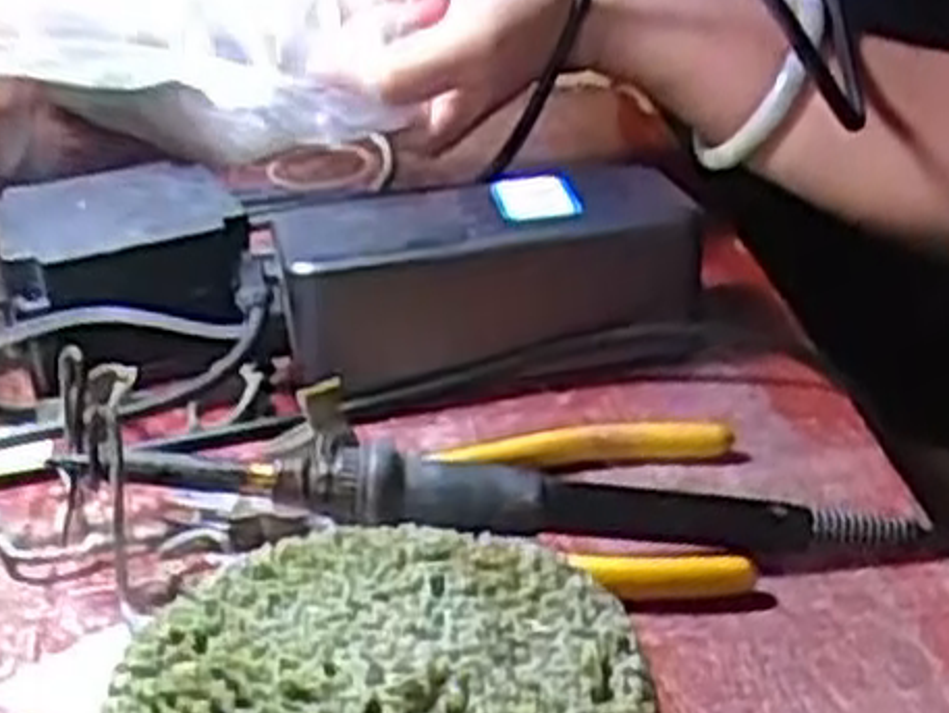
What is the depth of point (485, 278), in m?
0.44
